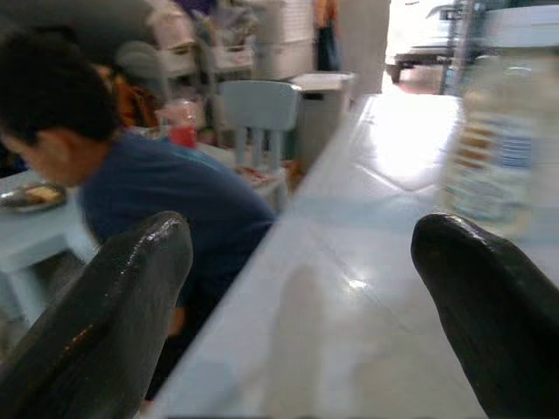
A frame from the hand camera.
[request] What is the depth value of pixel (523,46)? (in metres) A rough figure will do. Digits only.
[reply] 0.20
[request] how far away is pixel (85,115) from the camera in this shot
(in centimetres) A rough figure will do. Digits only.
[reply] 58
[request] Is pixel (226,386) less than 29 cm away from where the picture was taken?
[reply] Yes.
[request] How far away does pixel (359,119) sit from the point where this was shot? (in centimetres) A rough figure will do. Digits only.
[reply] 57
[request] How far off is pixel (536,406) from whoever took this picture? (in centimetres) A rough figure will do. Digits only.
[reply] 6
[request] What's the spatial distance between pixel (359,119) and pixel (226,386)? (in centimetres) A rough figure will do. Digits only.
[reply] 49
